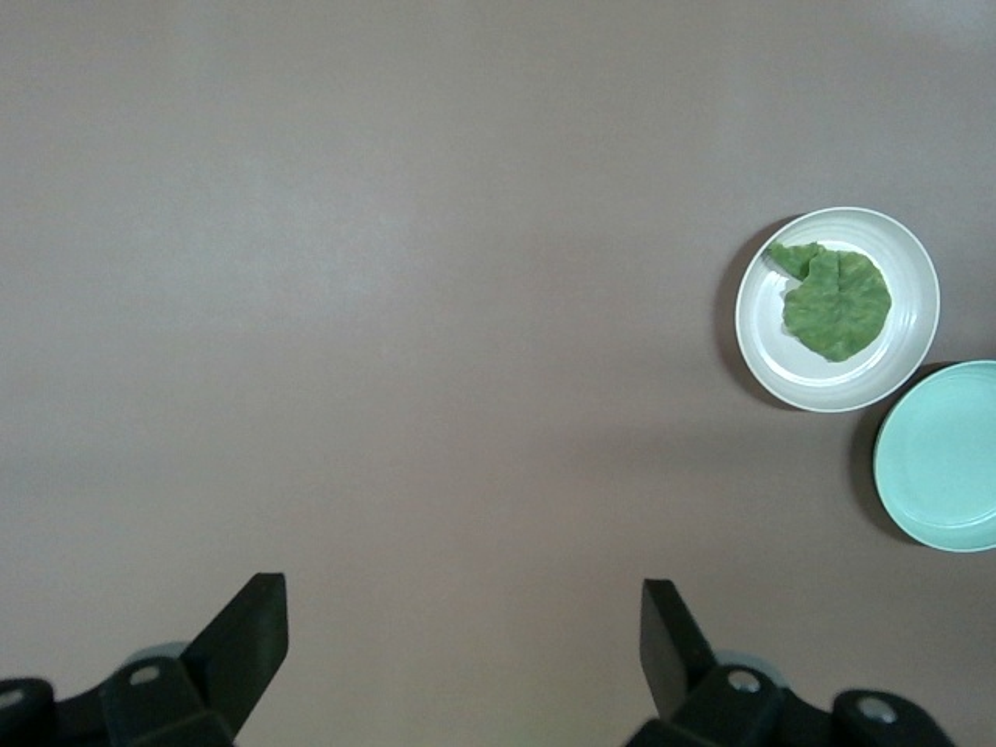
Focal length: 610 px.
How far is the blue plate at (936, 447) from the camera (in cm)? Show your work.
True span ≈ 18.1 cm
Edge pixels: (934, 374), (934, 547)
Span in the image = 547 - 374 = 173 px
Distance = focal length * true span / span in the image = 610 * 18.1 / 173 = 63.8 cm
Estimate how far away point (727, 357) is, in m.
0.609
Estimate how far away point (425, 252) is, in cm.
59.3
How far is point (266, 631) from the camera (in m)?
0.140
